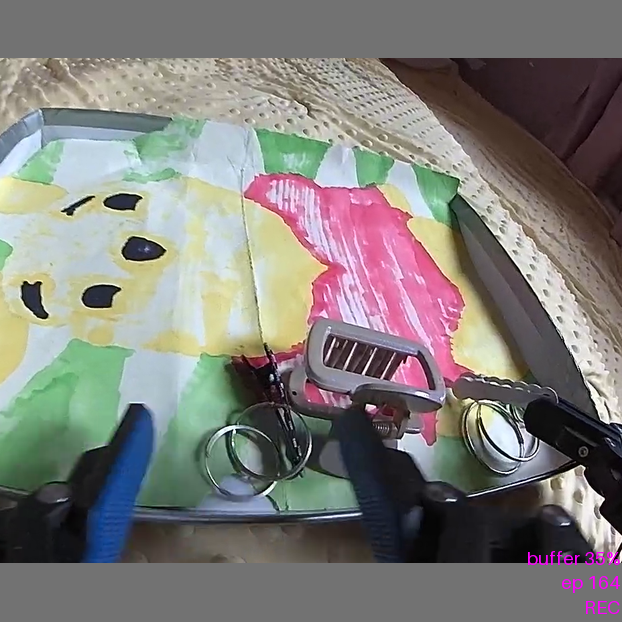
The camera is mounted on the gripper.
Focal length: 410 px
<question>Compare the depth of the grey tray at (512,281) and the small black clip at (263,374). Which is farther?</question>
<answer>grey tray</answer>
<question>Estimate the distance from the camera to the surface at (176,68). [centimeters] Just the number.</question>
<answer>41.7</answer>
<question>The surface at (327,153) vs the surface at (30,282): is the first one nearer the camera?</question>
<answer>nope</answer>
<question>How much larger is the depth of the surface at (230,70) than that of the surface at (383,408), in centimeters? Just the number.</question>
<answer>34.8</answer>
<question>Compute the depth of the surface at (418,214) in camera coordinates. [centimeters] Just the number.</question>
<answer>31.8</answer>
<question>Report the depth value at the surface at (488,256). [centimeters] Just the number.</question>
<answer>30.1</answer>
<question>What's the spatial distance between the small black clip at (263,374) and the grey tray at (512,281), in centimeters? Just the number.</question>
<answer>20.6</answer>
